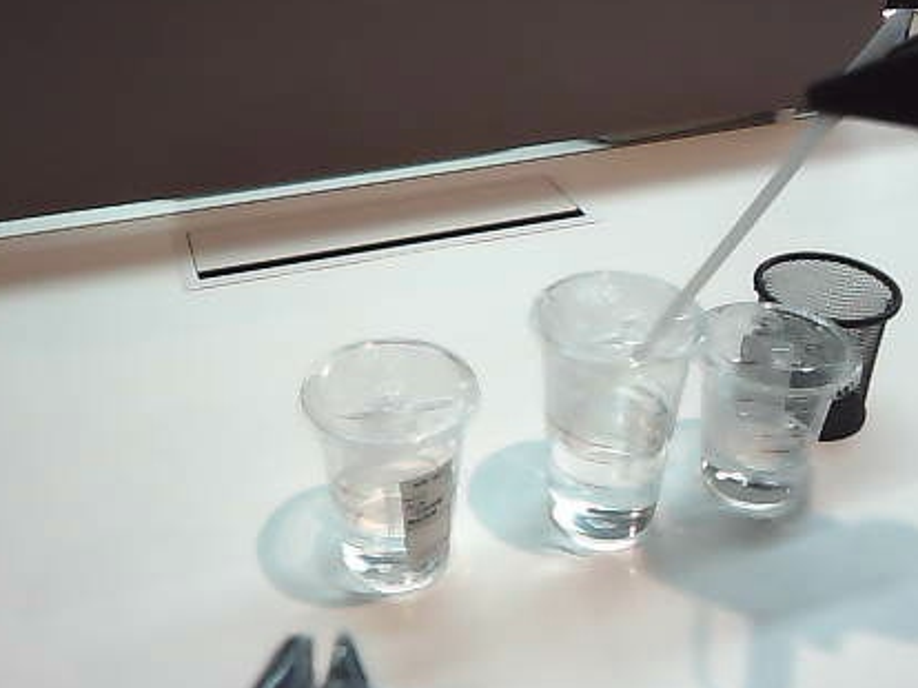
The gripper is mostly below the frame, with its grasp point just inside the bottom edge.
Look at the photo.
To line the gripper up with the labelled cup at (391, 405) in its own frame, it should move 0.8 cm left and 23.7 cm down.
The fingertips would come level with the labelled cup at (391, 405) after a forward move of 36.4 cm.
